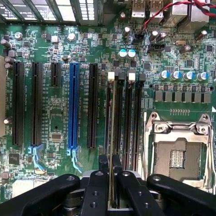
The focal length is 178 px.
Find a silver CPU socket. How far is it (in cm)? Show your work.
Location: (177, 153)
Edge pixels: (143, 145), (213, 154)
Size in pixels = √((213 − 143)² + (154 − 145)²) = 71 px
True size ≈ 7.7 cm
Distance = focal length × true size ÷ size in pixels = 178 × 7.7 ÷ 71 = 19.3 cm
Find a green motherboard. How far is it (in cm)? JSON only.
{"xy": [54, 90], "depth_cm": 19.6}
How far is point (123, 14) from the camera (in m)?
0.178
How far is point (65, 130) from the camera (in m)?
0.197
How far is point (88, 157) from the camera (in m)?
0.197
